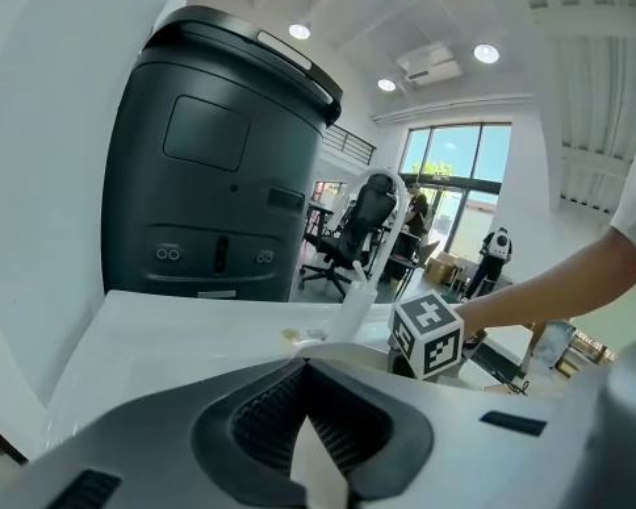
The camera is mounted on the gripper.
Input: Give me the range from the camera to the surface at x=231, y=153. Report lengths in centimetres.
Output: Its depth is about 36.2 cm.
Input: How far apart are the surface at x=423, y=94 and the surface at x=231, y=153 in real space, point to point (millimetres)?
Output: About 6827 mm apart.
